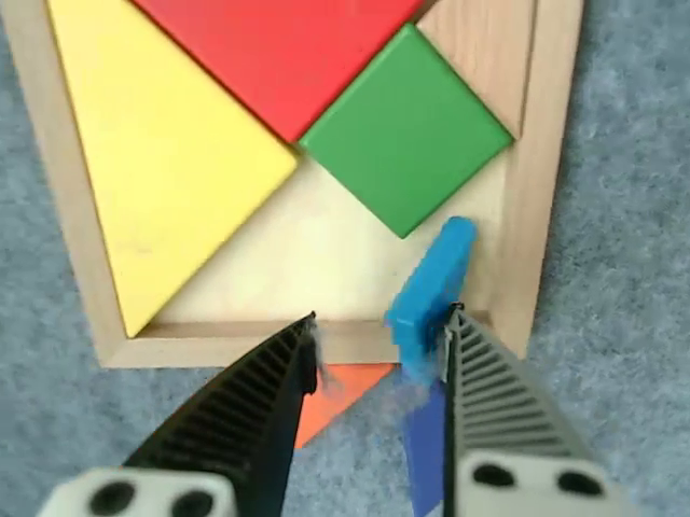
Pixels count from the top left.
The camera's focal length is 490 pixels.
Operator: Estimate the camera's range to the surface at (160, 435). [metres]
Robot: 0.086 metres
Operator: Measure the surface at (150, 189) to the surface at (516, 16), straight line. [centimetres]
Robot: 9.0 centimetres
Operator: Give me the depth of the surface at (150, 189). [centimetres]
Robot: 11.6 centimetres
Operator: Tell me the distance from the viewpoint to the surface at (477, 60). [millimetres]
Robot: 108 millimetres
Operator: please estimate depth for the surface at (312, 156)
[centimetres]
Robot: 11.4 centimetres
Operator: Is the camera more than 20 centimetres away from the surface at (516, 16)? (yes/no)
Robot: No
